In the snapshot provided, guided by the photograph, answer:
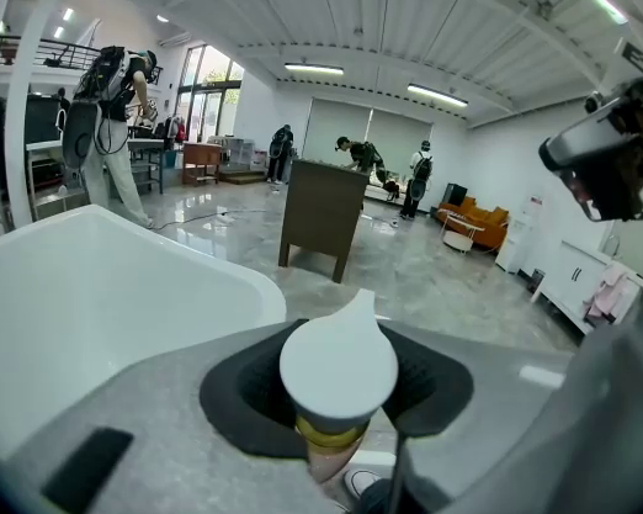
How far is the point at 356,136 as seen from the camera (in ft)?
13.468

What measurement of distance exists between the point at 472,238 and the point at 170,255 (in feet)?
11.885

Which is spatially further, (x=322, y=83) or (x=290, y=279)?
(x=322, y=83)

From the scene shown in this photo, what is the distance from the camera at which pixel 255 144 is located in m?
4.488

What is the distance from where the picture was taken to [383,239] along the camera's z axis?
2266 mm

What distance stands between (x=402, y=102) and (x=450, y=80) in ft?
6.404

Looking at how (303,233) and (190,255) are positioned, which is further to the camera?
(303,233)

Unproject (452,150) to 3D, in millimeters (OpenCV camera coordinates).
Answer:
(3553, -2770, 3799)

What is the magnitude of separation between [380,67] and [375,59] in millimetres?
561

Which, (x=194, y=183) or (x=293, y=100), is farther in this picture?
(x=293, y=100)

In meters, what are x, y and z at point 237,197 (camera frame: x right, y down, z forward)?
(-1.335, -0.894, 2.690)

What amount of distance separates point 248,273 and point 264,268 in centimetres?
104.0

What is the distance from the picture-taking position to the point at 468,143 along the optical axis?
3.570 meters

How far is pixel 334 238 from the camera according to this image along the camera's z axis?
1164 mm

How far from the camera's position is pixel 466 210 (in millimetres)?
3411

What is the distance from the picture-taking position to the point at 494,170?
2684mm

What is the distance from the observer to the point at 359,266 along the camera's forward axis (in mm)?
1566

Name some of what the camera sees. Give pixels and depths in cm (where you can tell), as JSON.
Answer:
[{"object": "bottle", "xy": [339, 369]}, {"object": "dark table", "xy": [323, 208], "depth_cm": 109.3}]
